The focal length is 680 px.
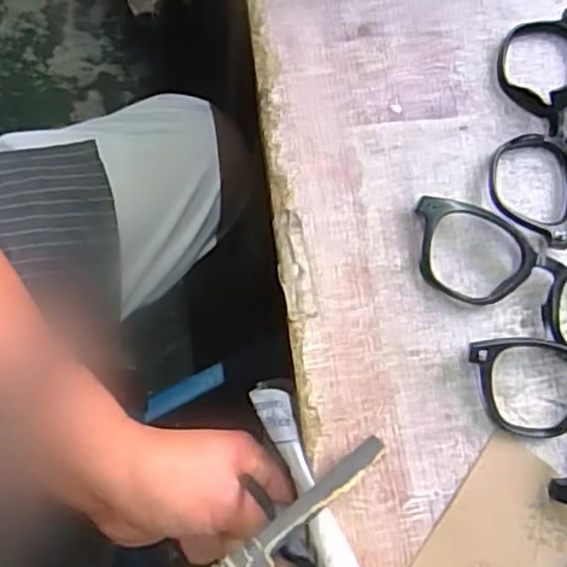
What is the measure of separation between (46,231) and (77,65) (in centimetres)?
76.1

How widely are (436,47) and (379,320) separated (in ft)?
0.526

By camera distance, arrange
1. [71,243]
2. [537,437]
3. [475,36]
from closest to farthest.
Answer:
[537,437] → [475,36] → [71,243]

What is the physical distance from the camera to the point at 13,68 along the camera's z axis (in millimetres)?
1103

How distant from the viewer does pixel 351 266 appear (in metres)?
0.354

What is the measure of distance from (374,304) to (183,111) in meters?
0.287

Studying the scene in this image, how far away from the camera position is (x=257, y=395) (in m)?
0.367

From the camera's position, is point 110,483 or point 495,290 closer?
point 110,483

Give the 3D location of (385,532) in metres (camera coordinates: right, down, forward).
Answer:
(0.048, 0.118, 0.334)

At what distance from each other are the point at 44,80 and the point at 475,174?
0.943m

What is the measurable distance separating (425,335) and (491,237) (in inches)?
2.60

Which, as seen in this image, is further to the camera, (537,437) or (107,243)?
(107,243)

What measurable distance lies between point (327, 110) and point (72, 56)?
0.894 m

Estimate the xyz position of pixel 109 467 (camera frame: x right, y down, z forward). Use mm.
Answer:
(-81, 84, 317)

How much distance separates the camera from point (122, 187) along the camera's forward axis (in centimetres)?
49.6

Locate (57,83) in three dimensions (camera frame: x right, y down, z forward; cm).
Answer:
(-38.4, -34.0, 111.5)

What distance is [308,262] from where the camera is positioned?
0.351 metres

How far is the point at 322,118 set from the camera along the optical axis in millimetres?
367

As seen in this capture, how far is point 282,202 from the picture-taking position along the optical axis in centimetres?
35.6

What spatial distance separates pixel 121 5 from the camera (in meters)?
1.126

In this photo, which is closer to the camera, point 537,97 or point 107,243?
point 537,97

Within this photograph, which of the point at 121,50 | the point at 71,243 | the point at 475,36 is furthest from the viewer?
the point at 121,50

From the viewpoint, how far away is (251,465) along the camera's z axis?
1.142ft
